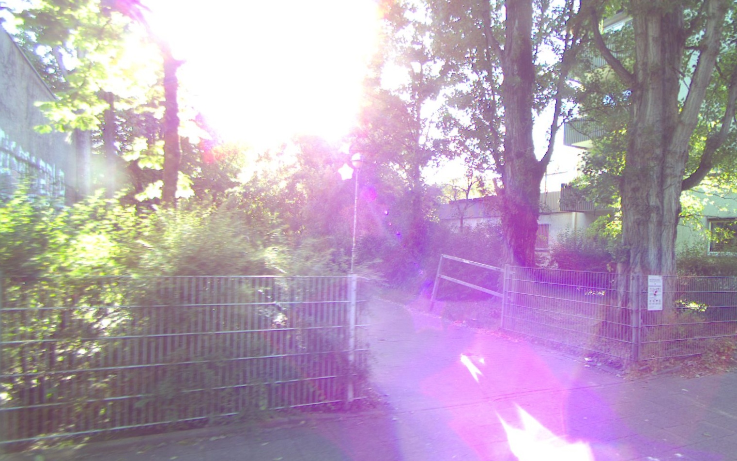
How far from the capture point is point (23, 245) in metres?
3.40

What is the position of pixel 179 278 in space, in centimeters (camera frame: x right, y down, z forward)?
(-139, 35, 367)

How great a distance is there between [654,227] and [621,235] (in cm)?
59

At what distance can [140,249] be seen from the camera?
370 centimetres

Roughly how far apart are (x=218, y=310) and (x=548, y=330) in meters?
5.30

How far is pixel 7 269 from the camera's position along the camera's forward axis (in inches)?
125

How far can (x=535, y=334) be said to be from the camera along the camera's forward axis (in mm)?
7139

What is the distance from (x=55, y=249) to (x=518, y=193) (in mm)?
8880

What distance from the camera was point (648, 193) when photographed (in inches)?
282

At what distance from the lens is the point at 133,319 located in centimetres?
382

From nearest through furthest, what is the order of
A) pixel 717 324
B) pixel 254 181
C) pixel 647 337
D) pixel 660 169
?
pixel 647 337
pixel 660 169
pixel 717 324
pixel 254 181

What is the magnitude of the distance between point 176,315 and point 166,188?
5.14m

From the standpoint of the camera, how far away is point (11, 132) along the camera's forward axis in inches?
793

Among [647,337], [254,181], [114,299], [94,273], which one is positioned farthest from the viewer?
[254,181]

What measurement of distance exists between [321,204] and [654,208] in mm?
15416

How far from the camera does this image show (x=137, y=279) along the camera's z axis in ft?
11.5

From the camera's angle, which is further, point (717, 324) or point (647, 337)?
point (717, 324)

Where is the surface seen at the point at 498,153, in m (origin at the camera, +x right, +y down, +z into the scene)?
(3.13, -1.77, 11.32)

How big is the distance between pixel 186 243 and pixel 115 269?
64 centimetres

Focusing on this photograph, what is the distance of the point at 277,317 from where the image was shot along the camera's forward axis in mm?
4300

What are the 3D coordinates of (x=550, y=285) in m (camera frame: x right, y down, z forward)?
(5.10, 1.47, 12.88)

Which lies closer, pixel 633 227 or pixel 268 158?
pixel 633 227
